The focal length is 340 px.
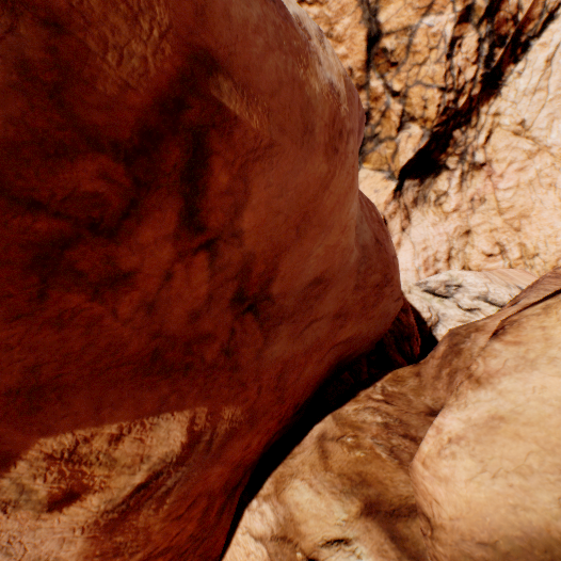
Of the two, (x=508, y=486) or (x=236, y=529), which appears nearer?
(x=508, y=486)

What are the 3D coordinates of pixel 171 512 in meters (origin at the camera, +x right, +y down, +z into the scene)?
(-1.53, 3.22, 4.84)

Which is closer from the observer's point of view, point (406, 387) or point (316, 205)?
point (316, 205)

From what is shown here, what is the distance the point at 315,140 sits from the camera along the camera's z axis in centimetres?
383

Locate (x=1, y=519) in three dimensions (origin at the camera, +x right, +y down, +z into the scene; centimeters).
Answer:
(-275, 235, 339)

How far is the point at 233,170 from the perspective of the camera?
3047mm

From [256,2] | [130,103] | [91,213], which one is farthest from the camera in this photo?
[256,2]

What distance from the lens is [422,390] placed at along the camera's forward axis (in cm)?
732

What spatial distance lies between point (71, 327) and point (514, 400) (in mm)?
4348

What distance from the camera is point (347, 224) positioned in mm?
5403

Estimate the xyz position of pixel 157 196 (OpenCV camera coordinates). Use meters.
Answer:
(-0.99, -0.68, 2.70)

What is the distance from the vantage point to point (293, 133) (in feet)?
11.3

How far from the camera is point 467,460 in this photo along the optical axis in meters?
3.44

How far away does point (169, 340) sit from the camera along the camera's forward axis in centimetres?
384

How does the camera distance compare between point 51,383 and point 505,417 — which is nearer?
point 51,383

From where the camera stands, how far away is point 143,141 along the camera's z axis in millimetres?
2386

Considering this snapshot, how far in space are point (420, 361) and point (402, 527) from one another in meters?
4.35

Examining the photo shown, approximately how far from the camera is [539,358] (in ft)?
12.4

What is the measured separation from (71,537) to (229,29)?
17.6 ft

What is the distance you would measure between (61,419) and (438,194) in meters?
25.0

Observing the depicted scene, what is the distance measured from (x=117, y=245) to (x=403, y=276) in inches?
841

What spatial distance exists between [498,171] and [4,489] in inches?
1049

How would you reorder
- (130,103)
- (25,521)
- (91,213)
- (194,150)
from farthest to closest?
(25,521) → (194,150) → (91,213) → (130,103)
